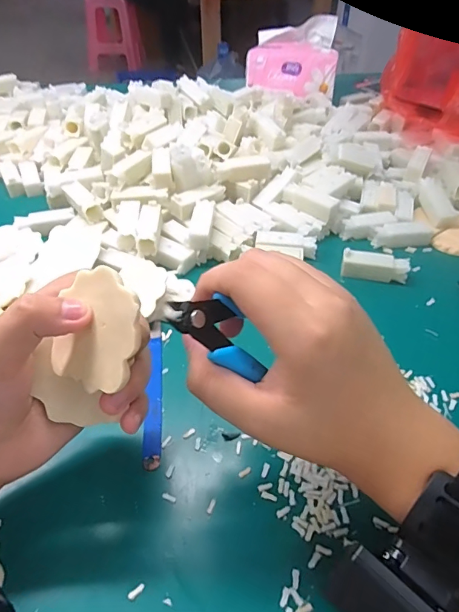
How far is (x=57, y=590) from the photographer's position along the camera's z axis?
0.232 m

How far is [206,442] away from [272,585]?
9.3 centimetres

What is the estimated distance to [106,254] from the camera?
413 mm

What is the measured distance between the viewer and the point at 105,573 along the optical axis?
0.782 ft

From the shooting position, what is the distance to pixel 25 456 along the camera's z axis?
0.234 meters

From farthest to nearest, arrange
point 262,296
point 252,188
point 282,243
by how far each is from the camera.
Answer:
point 252,188 → point 282,243 → point 262,296

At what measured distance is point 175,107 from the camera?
590 millimetres

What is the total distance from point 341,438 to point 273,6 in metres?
2.487

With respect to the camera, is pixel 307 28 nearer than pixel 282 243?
No

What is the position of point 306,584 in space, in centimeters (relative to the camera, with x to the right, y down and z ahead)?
(4.1, 15.0, 23.5)

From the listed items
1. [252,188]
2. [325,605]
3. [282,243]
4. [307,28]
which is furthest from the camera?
[307,28]

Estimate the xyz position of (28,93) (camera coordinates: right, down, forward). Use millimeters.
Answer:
(-322, -341, 699)

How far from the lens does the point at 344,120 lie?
1.971 feet

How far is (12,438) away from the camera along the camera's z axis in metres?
0.226

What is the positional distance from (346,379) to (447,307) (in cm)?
25.0

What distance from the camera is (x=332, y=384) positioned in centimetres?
18.9

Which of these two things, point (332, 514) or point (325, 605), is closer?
point (325, 605)

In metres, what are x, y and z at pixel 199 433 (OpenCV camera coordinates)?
(-0.021, 0.088, 0.301)

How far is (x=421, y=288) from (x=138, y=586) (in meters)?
0.334

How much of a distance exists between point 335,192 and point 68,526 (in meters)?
0.406

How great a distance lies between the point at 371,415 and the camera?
19.8 centimetres

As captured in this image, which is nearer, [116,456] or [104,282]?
[104,282]

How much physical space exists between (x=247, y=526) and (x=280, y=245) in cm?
26.1
